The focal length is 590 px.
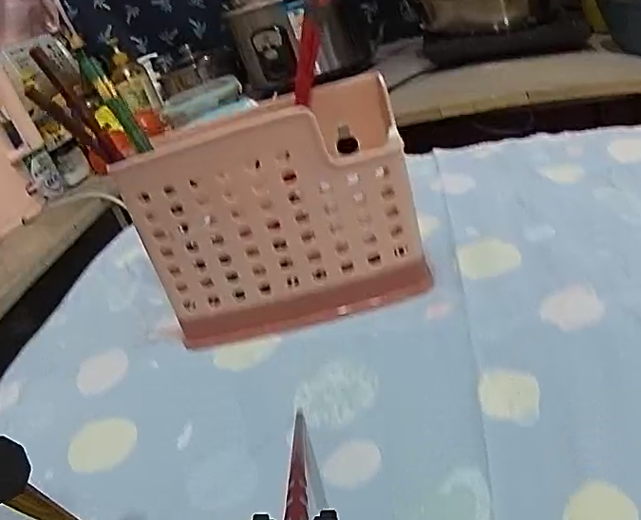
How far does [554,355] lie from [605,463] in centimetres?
8.1

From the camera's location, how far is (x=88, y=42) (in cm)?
137.9

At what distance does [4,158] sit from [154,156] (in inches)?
23.47

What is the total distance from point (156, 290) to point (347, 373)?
244 mm

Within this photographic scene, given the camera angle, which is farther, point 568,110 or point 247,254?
point 568,110

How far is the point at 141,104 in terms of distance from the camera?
121.4 centimetres

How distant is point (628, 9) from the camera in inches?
28.39

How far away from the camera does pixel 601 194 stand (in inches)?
18.06

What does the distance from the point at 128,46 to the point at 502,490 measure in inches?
56.63

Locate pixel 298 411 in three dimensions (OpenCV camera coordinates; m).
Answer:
(-0.012, 0.086, 0.327)

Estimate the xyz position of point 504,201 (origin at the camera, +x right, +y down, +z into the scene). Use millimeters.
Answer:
(157, -55, 490)

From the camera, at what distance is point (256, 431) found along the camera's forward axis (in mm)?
322

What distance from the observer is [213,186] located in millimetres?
365

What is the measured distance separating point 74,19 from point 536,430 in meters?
1.488

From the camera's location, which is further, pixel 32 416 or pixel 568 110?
pixel 568 110

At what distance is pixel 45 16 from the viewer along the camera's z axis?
1.297 m

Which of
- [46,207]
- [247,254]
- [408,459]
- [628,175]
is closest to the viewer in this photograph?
[408,459]

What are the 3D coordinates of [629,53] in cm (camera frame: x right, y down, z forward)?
(47.3, -34.6, 79.3)

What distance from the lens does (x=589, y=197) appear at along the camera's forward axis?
0.459 meters

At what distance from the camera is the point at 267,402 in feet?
1.118

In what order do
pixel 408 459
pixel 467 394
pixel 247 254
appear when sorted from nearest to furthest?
pixel 408 459, pixel 467 394, pixel 247 254

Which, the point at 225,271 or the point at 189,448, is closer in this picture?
the point at 189,448

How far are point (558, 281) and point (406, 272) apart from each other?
0.103 m
